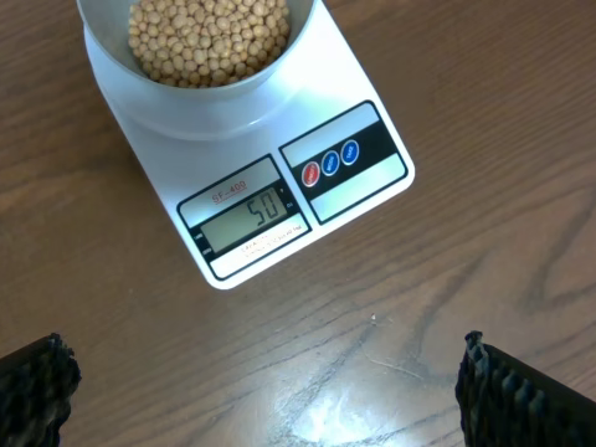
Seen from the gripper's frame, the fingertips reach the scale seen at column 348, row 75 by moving 0.049 meters right, 0.045 meters up and 0.200 meters forward.
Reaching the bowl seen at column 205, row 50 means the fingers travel 0.036 meters left, 0.061 meters up and 0.170 meters forward.
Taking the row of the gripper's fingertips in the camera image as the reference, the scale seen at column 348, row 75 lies above it.
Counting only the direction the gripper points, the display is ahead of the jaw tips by 0.157 meters.
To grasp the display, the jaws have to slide left.
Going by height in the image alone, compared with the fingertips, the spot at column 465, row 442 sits lower.
